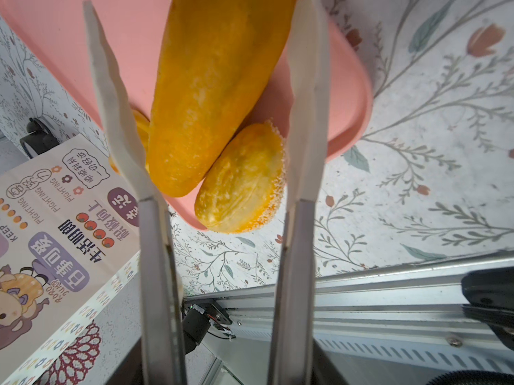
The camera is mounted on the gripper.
Operator: From the camera's view, does the ridged round bun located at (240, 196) sit to the right or to the left of the pink tray located at (47, 23)?
Robot: Right.
Operator: When the pink tray located at (47, 23) is moved over to the ridged round bun, does it end up farther from the camera or closer to it?
Robot: Closer.
Operator: Considering only the image's vertical axis, to reach the pink tray located at (47, 23), which way does the ridged round bun need to move?
Robot: Up.
